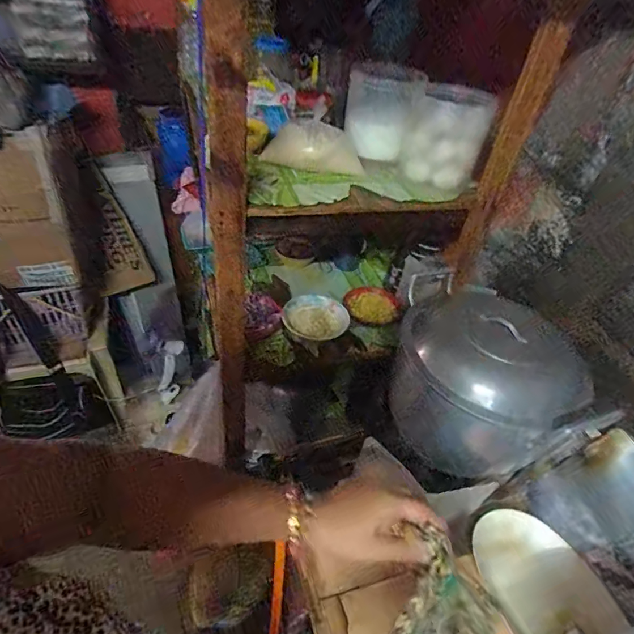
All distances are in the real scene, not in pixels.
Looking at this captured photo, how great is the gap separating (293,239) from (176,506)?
31.85 inches

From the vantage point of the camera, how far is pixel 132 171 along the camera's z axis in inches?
53.22

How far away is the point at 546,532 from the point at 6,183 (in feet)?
4.507

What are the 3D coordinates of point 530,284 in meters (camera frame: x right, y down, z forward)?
(0.423, -0.066, 0.822)

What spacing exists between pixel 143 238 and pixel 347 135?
1.020 m

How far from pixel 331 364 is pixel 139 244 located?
981 mm

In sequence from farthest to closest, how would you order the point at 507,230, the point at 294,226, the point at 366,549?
the point at 294,226 > the point at 507,230 > the point at 366,549

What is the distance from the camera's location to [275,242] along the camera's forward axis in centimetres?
110.4

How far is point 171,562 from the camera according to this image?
400mm

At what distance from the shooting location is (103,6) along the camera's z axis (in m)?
1.012

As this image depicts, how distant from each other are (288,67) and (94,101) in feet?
2.007

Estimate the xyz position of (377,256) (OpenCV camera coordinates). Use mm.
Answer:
(171, -172, 1180)

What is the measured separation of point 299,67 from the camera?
1.030 metres

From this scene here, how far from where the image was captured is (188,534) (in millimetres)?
405

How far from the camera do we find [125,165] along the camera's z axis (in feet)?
4.382

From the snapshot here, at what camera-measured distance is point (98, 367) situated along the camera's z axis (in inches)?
53.69

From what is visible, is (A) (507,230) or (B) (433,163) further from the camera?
(A) (507,230)

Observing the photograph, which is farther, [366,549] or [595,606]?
[595,606]

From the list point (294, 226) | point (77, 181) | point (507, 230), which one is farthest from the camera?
point (77, 181)

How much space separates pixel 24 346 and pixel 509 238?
4.440 ft

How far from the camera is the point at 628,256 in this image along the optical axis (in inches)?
25.43

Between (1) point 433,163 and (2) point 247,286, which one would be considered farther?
(2) point 247,286

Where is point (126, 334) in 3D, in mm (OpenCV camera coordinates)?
(-624, 57, 1353)
